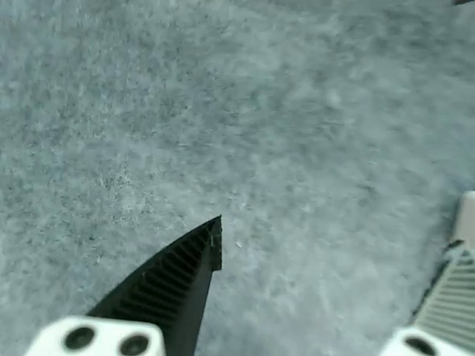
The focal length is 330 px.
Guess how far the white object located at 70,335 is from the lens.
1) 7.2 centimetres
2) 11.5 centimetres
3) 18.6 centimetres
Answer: 1
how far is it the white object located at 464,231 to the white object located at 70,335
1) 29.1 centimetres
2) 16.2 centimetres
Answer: 2
